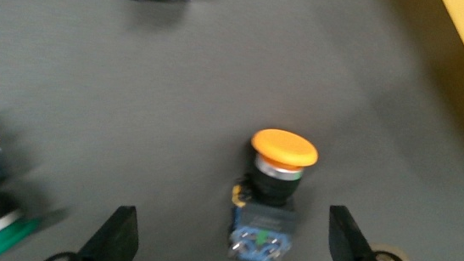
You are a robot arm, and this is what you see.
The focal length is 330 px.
Question: Need to know how long the yellow button @ (284, 149) is before moving on. Use a full sentence.
Answer: The longest measurement of the yellow button @ (284, 149) is around 40 mm.

